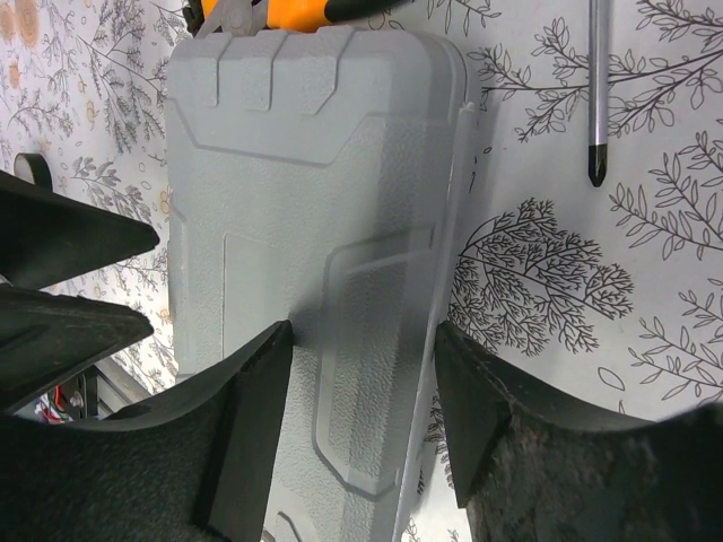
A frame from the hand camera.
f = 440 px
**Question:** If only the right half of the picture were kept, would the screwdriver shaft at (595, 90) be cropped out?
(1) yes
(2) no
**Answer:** 2

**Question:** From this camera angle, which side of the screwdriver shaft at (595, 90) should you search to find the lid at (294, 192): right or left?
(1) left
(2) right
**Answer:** 1

